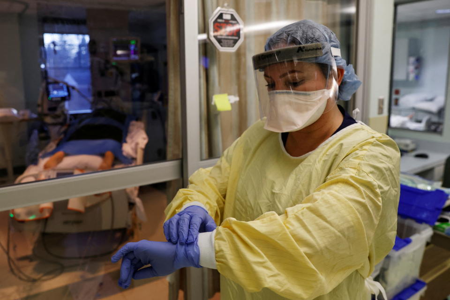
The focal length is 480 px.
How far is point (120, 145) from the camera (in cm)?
259.4
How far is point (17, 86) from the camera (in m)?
2.418
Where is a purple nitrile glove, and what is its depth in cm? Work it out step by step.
Position in the image: (155, 258)
Endpoints: (113, 262), (199, 251)
Size in pixels = √((199 − 113)² + (262 − 251)²) = 87 px
True size ≈ 21.1 cm
Depth = focal length × true size / size in pixels = 480 × 21.1 / 87 = 116.4 cm
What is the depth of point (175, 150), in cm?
201.1
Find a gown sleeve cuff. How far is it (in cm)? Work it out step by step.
Position in the image: (207, 249)
Endpoints: (206, 232), (209, 267)
Size in pixels = √((209 − 206)² + (267 − 232)²) = 35 px
True size ≈ 8.3 cm
Depth = focal length × true size / size in pixels = 480 × 8.3 / 35 = 113.8 cm
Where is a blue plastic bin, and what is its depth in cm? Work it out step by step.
Position in the image: (421, 204)
Endpoints: (399, 201), (443, 206)
Size in pixels = √((443 − 399)² + (206 − 201)²) = 44 px
True size ≈ 20.1 cm
Depth = focal length × true size / size in pixels = 480 × 20.1 / 44 = 219.3 cm
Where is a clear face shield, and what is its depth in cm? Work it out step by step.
Position in the image: (295, 86)
Endpoints: (269, 129), (320, 43)
Size in pixels = √((320 − 269)² + (129 − 43)²) = 100 px
True size ≈ 27.1 cm
Depth = focal length × true size / size in pixels = 480 × 27.1 / 100 = 130.1 cm
